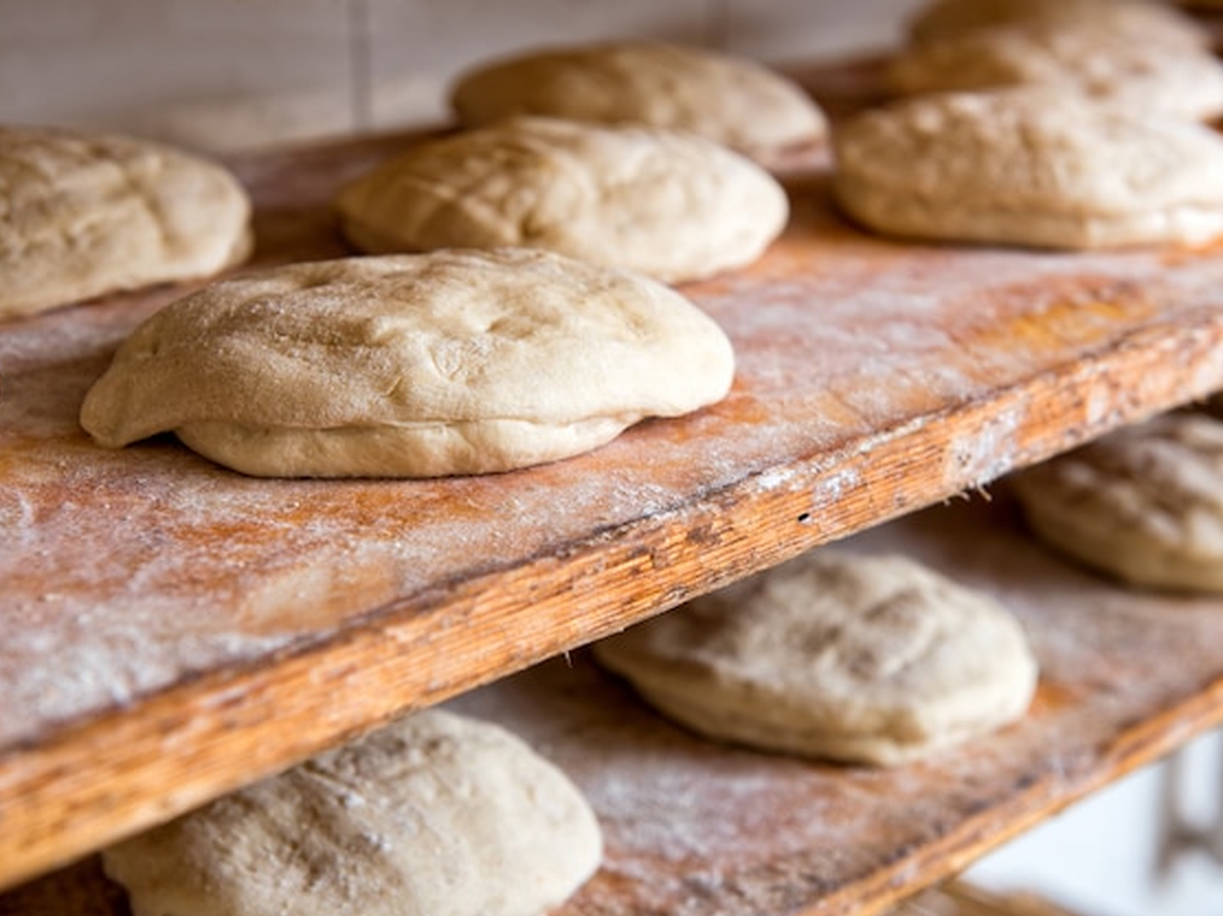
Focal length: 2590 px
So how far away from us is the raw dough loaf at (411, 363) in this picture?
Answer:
Depth: 87.8 cm.
